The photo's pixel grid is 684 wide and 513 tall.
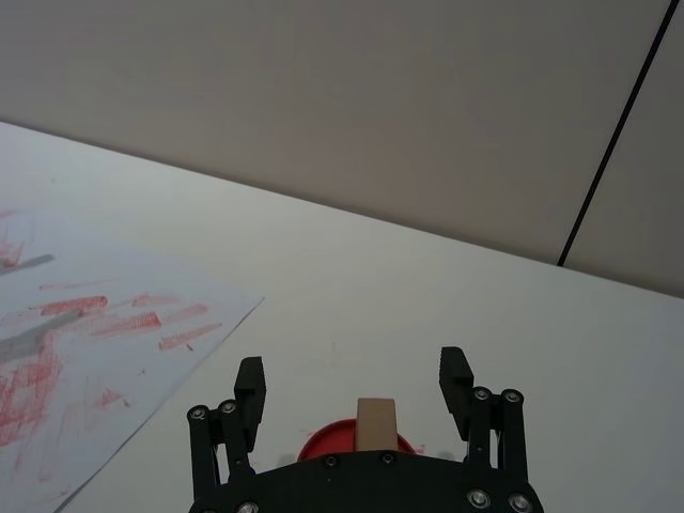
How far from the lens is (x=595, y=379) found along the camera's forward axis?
0.275 meters

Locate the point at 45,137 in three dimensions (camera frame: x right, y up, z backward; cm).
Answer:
(-38.7, 15.8, -54.9)

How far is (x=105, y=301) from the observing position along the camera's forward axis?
31.1 centimetres

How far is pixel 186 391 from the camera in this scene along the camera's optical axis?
253mm

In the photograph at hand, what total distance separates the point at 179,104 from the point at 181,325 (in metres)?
0.272

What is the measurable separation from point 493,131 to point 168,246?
291 millimetres

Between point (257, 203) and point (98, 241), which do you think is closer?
point (98, 241)

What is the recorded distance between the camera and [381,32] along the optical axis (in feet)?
1.073

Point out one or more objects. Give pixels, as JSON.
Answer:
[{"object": "stamp", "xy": [376, 420]}]

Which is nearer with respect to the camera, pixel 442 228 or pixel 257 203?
pixel 442 228

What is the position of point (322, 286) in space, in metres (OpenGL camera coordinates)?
(-0.014, -0.024, -0.339)

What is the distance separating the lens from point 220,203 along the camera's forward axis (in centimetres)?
43.7

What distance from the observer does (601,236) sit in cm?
34.2

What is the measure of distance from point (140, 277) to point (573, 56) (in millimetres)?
357

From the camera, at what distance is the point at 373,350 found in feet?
0.950

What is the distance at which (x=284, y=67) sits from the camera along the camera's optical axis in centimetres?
37.9

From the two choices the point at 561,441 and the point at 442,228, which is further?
the point at 442,228

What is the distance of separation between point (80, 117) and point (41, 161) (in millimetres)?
79
